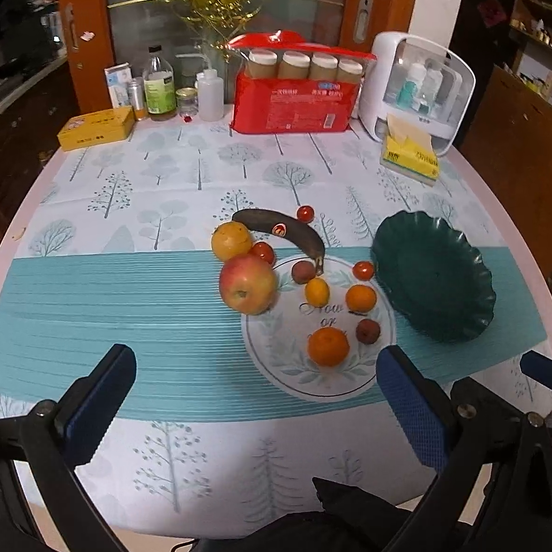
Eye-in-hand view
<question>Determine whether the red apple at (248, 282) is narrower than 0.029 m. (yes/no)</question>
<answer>No</answer>
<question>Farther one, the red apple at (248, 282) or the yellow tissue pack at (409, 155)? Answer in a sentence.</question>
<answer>Comparing how far the red apple at (248, 282) and the yellow tissue pack at (409, 155) are from the camera, the farther is the yellow tissue pack.</answer>
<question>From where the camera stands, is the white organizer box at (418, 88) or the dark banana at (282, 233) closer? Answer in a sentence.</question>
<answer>When the white organizer box at (418, 88) and the dark banana at (282, 233) are compared by distance to the camera, the closer is the dark banana.</answer>
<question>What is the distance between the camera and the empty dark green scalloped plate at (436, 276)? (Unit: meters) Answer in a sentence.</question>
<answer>Along the camera's viewing axis, the empty dark green scalloped plate at (436, 276) is 0.392 m out.</answer>
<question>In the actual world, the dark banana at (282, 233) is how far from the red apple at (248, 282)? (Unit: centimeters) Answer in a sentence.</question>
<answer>The 3D distance between the dark banana at (282, 233) and the red apple at (248, 282) comes to 12.1 cm.</answer>
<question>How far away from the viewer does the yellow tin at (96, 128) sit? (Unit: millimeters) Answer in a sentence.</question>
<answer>The distance between the lens and the yellow tin at (96, 128) is 541 mm.</answer>
